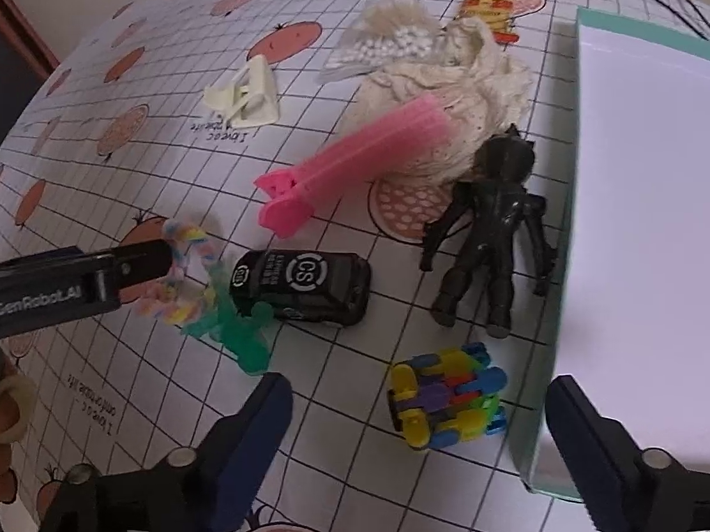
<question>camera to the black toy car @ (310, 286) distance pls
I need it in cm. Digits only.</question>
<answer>16.0</answer>
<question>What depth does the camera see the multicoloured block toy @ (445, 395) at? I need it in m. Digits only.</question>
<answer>0.128</answer>
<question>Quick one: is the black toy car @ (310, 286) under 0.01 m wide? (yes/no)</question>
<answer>no</answer>
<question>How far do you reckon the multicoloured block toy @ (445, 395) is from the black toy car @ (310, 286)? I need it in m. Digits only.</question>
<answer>0.072</answer>
